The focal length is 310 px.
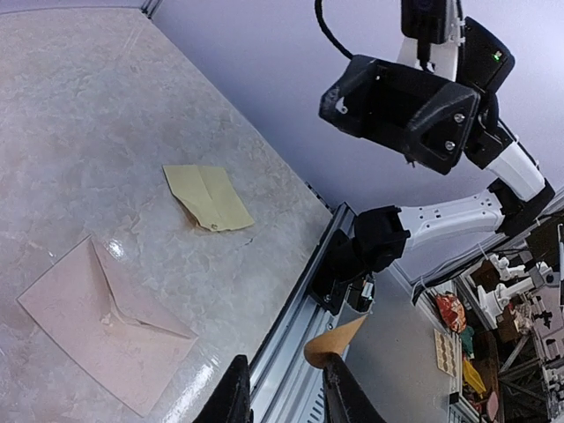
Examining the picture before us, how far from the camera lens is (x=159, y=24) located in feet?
2.267

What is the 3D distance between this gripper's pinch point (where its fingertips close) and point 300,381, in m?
0.322

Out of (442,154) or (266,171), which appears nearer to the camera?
(442,154)

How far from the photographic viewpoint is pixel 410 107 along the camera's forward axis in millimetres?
199

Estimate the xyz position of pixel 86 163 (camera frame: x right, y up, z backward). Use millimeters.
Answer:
(-243, 60, -330)

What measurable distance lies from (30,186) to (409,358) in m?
0.700

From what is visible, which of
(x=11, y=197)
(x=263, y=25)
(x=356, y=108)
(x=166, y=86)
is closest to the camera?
(x=356, y=108)

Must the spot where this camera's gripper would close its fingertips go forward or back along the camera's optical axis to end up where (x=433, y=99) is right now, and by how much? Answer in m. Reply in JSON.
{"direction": "forward", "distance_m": 0.075}

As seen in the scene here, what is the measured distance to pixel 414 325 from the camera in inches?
25.44

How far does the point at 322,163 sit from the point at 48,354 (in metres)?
0.633

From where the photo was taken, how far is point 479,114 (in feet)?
0.841

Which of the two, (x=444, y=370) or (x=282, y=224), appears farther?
(x=444, y=370)

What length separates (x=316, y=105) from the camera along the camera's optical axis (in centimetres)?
64.8

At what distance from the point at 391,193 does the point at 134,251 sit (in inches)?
21.65

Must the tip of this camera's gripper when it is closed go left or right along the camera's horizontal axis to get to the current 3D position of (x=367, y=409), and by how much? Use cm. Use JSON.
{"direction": "right", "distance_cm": 1.8}

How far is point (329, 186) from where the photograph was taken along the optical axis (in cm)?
72.5

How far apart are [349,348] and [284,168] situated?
1.203 ft

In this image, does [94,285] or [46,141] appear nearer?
[94,285]

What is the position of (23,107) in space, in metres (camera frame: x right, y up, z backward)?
(-0.339, 0.137, -0.290)

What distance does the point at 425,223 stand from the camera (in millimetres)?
451

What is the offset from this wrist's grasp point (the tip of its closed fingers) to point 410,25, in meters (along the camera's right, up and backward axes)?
(0.089, 0.183, -0.086)

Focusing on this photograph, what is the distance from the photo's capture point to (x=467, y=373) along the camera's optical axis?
2.073 meters

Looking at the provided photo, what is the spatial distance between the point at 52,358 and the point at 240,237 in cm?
29.8

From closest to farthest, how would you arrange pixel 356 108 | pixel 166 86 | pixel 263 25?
pixel 356 108, pixel 166 86, pixel 263 25

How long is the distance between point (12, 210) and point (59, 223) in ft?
0.185

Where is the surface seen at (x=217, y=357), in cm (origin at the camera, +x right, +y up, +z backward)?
(-7.4, -16.2, -31.8)

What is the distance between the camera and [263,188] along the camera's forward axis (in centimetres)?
55.1
